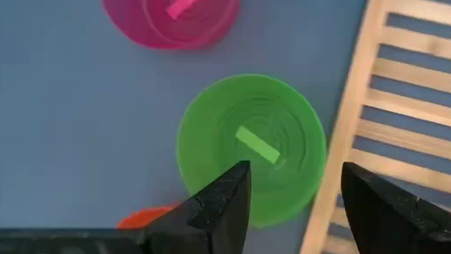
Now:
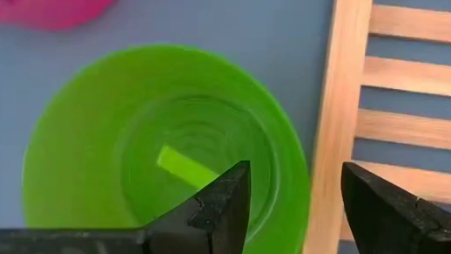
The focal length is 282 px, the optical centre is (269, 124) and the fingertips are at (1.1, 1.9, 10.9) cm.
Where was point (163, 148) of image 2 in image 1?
[239, 127]
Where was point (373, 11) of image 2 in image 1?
[376, 61]
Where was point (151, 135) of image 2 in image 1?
[235, 120]
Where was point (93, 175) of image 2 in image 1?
[201, 139]
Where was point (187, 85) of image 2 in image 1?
[262, 94]
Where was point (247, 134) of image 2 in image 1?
[292, 125]
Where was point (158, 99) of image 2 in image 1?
[242, 99]
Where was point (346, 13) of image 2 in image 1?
[359, 61]
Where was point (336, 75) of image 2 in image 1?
[349, 97]
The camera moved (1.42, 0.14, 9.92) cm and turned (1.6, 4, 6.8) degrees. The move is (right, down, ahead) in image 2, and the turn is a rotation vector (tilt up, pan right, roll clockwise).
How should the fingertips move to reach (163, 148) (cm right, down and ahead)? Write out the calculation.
Same point in image 1: (239, 127)
Lens distortion: small
Without the rotation = (239, 127) rotated by (-1.6, -4, -6.8) degrees = (220, 140)
Shift in x = 220 - 163 = 57 px
Pixels from centre = 220 - 269 = -49 px
Depth = (focal length × move right - pixels from centre × move ahead) / shift = (282 × 1.42 - (-49) × 9.92) / 57 = (400.44 - (-486.08)) / 57 = 886.52 / 57 = 15.6 cm
Right of the camera = (x - centre x) × depth / focal length = (163 - 269) × 15.6 / 282 = -5.9 cm
Down from the camera = (y - centre y) × depth / focal length = (148 - 124) × 15.6 / 282 = 1.3 cm
Offset = (right, down, depth) - fingertips = (-5.9, 1.3, 15.6) - (1.1, 1.9, 10.9) = (-7.0, -0.6, 4.7) cm
Between the fingers? no
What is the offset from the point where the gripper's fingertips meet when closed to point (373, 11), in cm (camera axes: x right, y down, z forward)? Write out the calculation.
Same point in image 1: (376, 61)
Lens distortion: small
Without the rotation = (376, 61) rotated by (-1.6, -4, -6.8) degrees = (346, 60)
Shift in y = 60 - 11 = 49 px
Pixels from centre = 60 - 124 = -64 px
Depth = (focal length × move down - pixels from centre × move ahead) / shift = (282 × 0.14 - (-64) × 9.92) / 49 = (39.48 - (-634.88)) / 49 = 674.36 / 49 = 13.8 cm
Right of the camera = (x - centre x) × depth / focal length = (373 - 269) × 13.8 / 282 = 5.1 cm
Down from the camera = (y - centre y) × depth / focal length = (11 - 124) × 13.8 / 282 = -5.5 cm
Offset = (right, down, depth) - fingertips = (5.1, -5.5, 13.8) - (1.1, 1.9, 10.9) = (4.0, -7.4, 2.9) cm
Between the fingers? no
